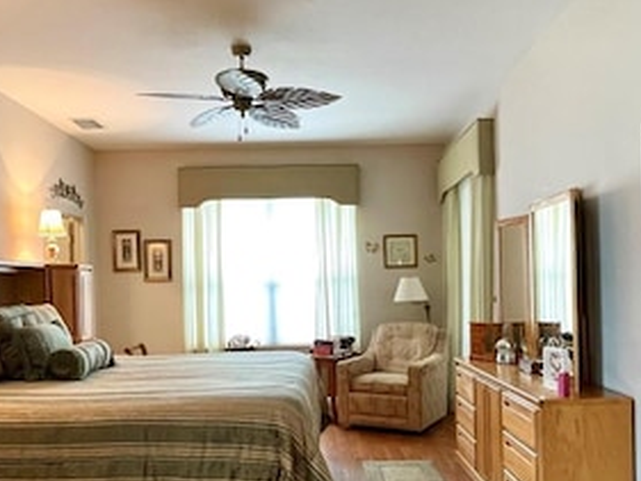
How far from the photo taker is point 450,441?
4.96 metres

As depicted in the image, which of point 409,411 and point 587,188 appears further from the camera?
point 409,411

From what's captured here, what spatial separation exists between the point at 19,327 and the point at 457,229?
388 cm

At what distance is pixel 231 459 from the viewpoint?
248 cm

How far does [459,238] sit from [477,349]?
1704mm

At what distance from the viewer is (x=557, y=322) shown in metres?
3.34

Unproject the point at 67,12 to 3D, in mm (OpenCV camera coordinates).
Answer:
(-1321, -1173, 3332)

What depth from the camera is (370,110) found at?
17.4 ft

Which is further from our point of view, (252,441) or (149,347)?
(149,347)

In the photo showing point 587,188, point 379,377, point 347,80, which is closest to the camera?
point 587,188

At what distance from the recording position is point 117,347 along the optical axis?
6364 millimetres

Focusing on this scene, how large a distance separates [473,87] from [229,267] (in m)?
3.06

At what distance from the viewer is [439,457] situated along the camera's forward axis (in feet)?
14.7

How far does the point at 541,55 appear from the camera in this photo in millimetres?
3780

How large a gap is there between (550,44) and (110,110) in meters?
3.32

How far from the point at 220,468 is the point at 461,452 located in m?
2.35

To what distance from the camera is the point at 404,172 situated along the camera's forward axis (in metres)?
6.53

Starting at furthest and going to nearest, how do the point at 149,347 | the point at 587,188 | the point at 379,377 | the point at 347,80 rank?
the point at 149,347 > the point at 379,377 > the point at 347,80 > the point at 587,188

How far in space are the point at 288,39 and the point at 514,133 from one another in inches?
65.8

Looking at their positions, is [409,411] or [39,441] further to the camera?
[409,411]

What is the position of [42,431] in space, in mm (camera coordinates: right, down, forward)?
(-1144, 795, 2489)

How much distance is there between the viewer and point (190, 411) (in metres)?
2.56

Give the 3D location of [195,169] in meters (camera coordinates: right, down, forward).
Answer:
(-1.28, -0.69, 6.41)
